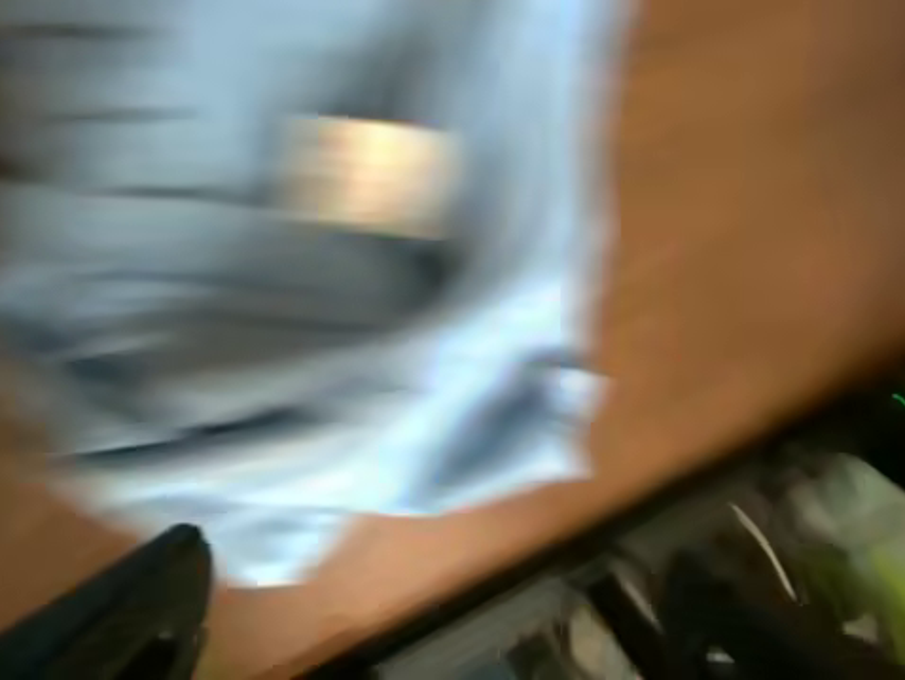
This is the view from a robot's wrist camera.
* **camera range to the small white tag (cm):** 19
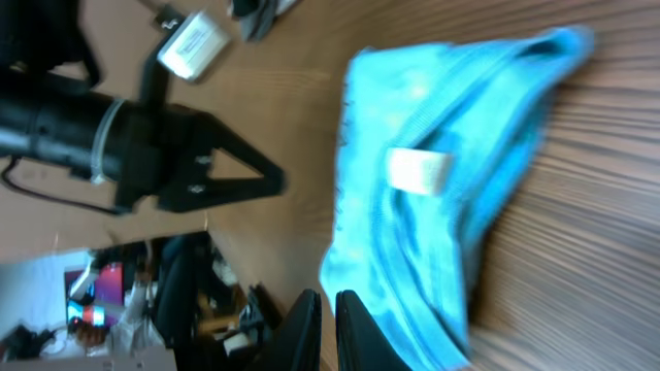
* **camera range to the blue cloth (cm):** 20
